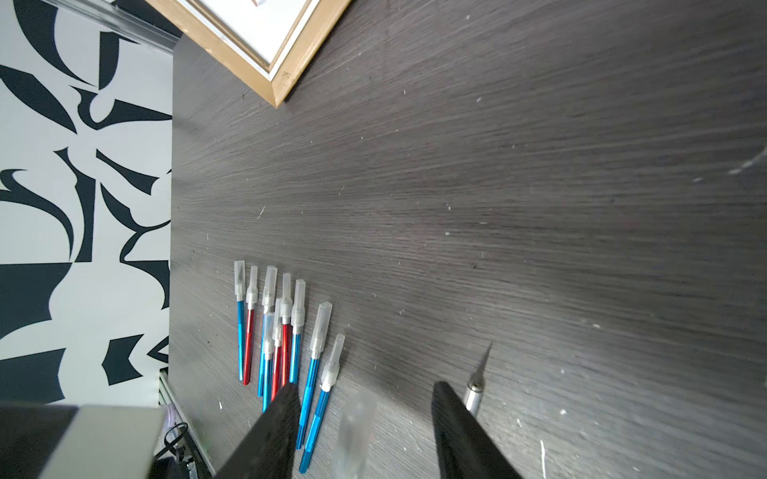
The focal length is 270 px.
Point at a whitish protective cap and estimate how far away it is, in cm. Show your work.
Location: (331, 368)
Endpoints: (324, 390), (343, 334)
Apparent size = √((343 − 324)² + (390 − 334)²) = 59 px
Actual size ≈ 4.8 cm
Depth = focal length × actual size ÷ apparent size = 270 × 4.8 ÷ 59 = 22.0 cm
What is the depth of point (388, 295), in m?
0.195
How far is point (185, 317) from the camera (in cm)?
52.9
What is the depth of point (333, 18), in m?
0.213
